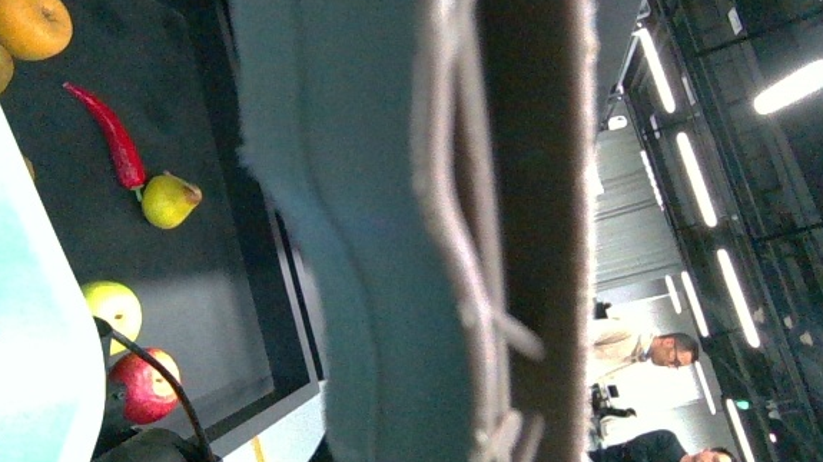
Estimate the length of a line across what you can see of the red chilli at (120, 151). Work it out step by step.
Real span ≈ 13.6 cm
Endpoints: (83, 87), (140, 186)
Span in the image = √((140 − 83)² + (186 − 87)²) = 114 px
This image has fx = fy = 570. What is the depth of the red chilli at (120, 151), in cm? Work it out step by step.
Depth = focal length × real span ÷ span in the image = 570 × 13.6 ÷ 114 = 68.0 cm
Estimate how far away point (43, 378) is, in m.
0.21
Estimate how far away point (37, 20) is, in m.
0.59
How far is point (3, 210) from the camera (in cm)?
19.9
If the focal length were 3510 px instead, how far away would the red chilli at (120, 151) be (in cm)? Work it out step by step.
Depth = focal length × real span ÷ span in the image = 3510 × 13.6 ÷ 114 = 418.7 cm
